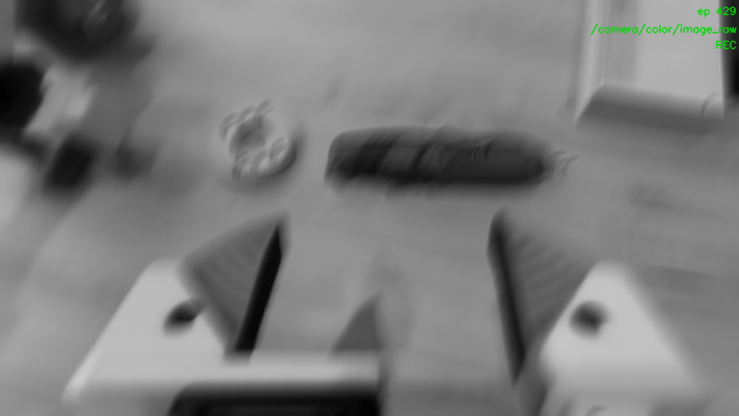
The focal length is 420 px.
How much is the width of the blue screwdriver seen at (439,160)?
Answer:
I'd say 0.050m.
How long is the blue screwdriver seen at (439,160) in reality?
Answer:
Roughly 0.227m at its longest.
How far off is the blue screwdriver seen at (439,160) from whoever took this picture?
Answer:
0.387m from the camera.
